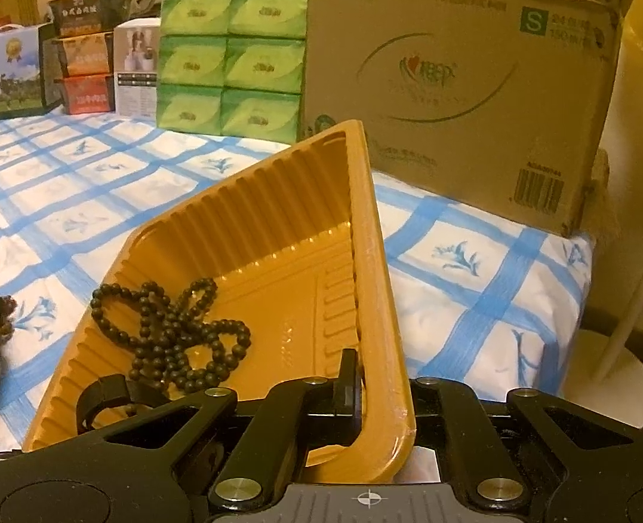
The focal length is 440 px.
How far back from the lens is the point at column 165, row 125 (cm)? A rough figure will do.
The point at column 165, row 125 sits about 72 cm away.
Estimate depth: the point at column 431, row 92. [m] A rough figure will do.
Its depth is about 0.50 m.
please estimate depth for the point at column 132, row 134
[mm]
The depth is 696 mm.
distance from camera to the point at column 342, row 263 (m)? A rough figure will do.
Roughly 0.29 m from the viewpoint.
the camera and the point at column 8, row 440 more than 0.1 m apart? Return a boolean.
True
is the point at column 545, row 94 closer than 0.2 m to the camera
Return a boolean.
False
